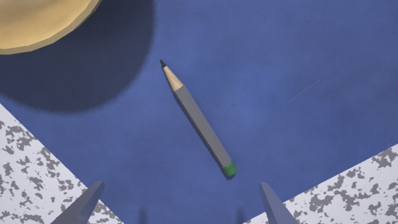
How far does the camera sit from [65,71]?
0.172 m

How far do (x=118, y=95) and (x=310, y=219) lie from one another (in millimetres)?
201

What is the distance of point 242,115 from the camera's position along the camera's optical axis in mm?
179

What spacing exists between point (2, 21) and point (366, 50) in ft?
0.785

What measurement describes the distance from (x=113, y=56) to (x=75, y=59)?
0.028 metres

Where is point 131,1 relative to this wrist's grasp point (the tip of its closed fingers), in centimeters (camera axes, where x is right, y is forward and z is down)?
(-3.6, 3.3, -11.2)

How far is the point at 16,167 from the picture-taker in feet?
0.661

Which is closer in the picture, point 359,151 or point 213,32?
point 213,32

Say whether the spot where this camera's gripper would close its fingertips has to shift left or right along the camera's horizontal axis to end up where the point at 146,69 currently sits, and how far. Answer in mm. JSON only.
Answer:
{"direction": "left", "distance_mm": 30}

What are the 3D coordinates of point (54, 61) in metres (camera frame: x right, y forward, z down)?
(-0.106, 0.170, -0.037)

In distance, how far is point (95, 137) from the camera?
0.189 m

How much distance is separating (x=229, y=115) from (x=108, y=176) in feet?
0.391

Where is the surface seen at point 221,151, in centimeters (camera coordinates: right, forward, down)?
(1.8, 18.0, 3.1)

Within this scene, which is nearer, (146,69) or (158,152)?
(146,69)

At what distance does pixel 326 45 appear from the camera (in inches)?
6.32

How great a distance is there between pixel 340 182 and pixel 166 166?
150 millimetres

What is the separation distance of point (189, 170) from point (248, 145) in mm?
55

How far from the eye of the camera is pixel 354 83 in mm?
169

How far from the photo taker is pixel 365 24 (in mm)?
155

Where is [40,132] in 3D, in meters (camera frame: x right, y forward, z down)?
(-0.131, 0.189, 0.017)

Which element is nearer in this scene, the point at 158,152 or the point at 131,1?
the point at 131,1

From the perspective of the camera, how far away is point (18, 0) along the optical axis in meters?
0.148

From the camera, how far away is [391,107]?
6.84 inches

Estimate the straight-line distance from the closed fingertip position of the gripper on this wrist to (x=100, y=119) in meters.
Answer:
0.098
